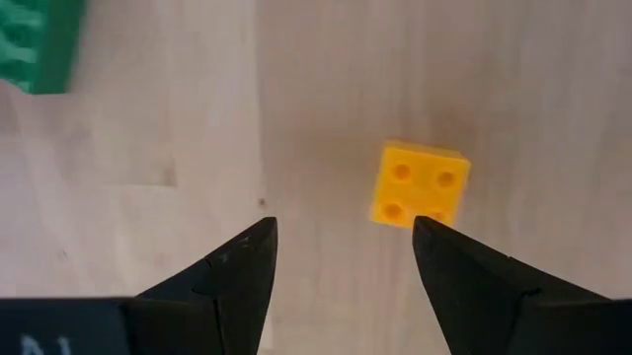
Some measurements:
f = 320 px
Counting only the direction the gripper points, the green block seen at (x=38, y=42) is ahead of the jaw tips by 5 cm.
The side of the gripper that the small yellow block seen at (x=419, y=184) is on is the right.
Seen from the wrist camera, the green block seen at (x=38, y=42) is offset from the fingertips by 13 cm left.
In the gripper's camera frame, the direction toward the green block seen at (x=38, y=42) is up.
